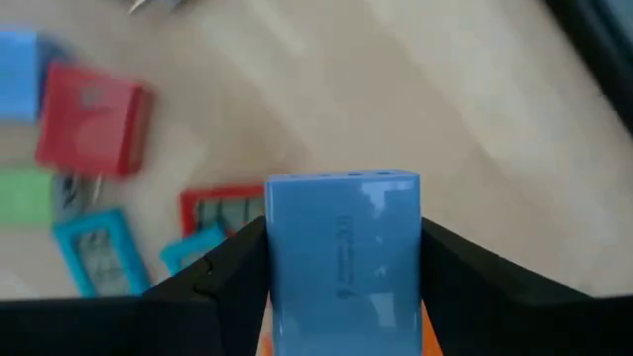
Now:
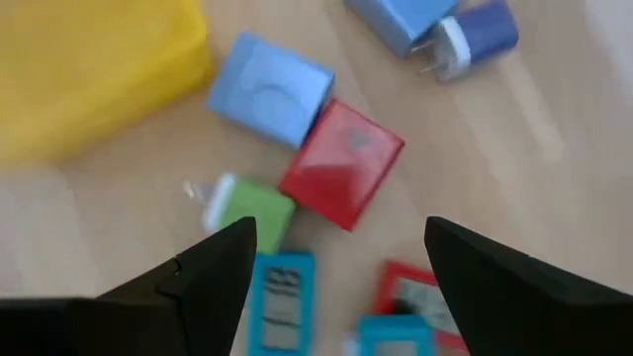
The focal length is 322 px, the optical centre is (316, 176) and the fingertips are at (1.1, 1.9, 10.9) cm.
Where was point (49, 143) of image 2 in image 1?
out of view
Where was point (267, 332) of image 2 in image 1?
[97, 284]
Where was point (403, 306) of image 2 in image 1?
[200, 223]
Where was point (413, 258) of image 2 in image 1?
[207, 180]
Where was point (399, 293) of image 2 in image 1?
[196, 213]
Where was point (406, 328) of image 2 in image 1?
[197, 240]
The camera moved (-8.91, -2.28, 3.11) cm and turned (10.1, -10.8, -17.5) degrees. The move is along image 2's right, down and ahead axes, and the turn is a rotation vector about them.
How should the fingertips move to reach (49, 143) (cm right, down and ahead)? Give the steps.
Match in image 1: out of view, so can't triangulate
Depth ≈ 17.0 cm
Right of the camera ≈ -14.3 cm
Down from the camera ≈ -1.8 cm
Offset = (right, down, depth) - fingertips = (-14.3, -1.8, 17.0) - (1.1, 1.9, 10.9) = (-15.4, -3.7, 6.1) cm
Would closing now pinch that exact spot? no
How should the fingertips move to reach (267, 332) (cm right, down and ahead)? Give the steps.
Match in image 1: (97, 284)
Lens distortion: small
Corrected for the turn = (97, 284) rotated by (-10.1, 10.8, 17.5) degrees = (139, 274)
Parallax in x = 139 - 267 = -128 px
Pixels from centre = 139 - 316 = -177 px
Depth = (focal length * move right - pixels from centre * move ahead) / parallax = (322 * (-8.91) - (-177) * 3.11) / (-128) = (-2869.02 - (-550.47)) / (-128) = -2318.55 / (-128) = 18.1 cm
Right of the camera = (x - centre x) * depth / focal length = (267 - 316) * 18.1 / 322 = -2.8 cm
Down from the camera = (y - centre y) * depth / focal length = (332 - 176) * 18.1 / 322 = 8.8 cm
Offset = (right, down, depth) - fingertips = (-2.8, 8.8, 18.1) - (1.1, 1.9, 10.9) = (-3.9, 6.9, 7.2) cm
Would closing now pinch that exact spot? no
